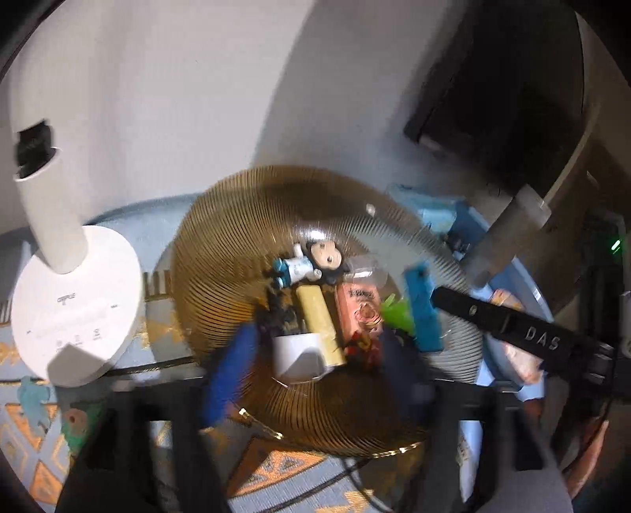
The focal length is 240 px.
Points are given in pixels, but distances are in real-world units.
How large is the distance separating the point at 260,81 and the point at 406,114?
0.206 m

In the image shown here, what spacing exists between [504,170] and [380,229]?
10.54 inches

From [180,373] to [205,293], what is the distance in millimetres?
65

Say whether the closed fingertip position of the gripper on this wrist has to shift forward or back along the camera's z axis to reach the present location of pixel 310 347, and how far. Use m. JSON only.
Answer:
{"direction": "forward", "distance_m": 0.032}

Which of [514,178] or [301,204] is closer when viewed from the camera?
[301,204]

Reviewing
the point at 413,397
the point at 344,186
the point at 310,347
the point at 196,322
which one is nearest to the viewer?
the point at 413,397

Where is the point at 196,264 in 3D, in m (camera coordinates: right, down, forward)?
(-0.081, 0.001, 0.154)

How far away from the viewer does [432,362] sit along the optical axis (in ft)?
0.616

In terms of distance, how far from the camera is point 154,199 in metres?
0.217

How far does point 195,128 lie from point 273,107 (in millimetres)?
78

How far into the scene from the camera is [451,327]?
206mm

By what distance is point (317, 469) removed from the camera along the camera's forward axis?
13.1 centimetres

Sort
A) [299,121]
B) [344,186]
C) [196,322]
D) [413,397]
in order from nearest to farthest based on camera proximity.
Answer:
[413,397]
[196,322]
[299,121]
[344,186]

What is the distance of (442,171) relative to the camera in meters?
0.404

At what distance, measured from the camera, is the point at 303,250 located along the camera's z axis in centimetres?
23.6

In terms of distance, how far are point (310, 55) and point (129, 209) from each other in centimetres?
24.3

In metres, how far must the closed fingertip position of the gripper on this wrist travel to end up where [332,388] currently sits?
0.074

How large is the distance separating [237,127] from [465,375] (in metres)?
0.303

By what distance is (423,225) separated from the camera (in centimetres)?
26.4

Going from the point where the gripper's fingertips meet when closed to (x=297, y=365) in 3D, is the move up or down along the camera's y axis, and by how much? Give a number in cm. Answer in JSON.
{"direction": "down", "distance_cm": 3.6}

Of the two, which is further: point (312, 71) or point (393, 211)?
point (393, 211)

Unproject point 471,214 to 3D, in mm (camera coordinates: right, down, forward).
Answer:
(323, -101, 412)

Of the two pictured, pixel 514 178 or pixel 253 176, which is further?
pixel 514 178

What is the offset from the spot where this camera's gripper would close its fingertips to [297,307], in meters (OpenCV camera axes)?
(-0.014, 0.004, 0.080)

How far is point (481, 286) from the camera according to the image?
0.357 m

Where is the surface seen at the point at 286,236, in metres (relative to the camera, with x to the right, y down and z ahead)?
(-0.029, -0.029, 0.260)

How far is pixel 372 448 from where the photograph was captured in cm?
9.9
